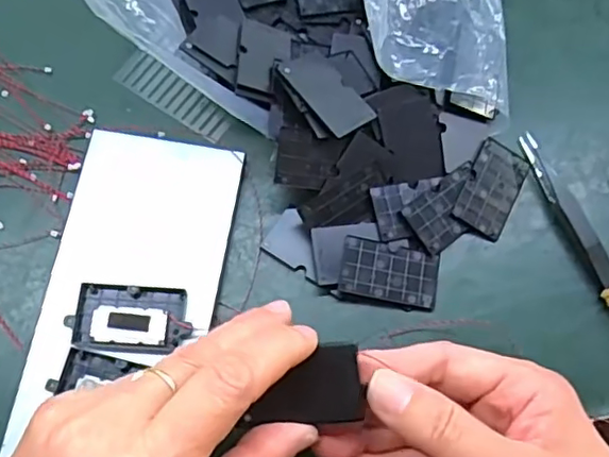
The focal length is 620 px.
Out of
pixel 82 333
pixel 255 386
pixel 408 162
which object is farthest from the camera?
pixel 408 162

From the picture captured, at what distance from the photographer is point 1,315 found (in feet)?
0.98

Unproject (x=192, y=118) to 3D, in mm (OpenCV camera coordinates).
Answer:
(-61, -60, 335)

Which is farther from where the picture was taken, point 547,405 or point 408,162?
point 408,162

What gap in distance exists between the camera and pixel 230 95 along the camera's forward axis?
304 mm

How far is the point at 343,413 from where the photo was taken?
0.772 ft

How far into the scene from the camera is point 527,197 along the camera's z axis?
1.066 ft

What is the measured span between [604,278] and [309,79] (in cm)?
17.6

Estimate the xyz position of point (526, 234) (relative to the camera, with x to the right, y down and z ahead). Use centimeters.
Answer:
(11.4, 0.3, 31.9)

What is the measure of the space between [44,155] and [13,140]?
20 mm

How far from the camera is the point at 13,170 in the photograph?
1.056ft

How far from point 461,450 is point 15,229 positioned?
0.24 metres

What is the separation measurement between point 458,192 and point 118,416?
20.2 cm

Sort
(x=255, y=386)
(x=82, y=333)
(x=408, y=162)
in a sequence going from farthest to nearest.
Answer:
(x=408, y=162) > (x=82, y=333) > (x=255, y=386)

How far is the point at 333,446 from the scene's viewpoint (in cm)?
24.4

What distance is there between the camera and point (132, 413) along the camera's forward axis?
7.53 inches

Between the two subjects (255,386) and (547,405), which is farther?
(547,405)

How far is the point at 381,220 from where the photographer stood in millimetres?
310

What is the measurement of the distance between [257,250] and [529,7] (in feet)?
0.70

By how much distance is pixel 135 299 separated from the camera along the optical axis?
0.29 m

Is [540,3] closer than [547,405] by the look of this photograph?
No

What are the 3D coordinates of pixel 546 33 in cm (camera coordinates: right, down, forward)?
(13.9, -11.2, 35.7)

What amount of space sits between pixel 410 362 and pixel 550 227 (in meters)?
0.13
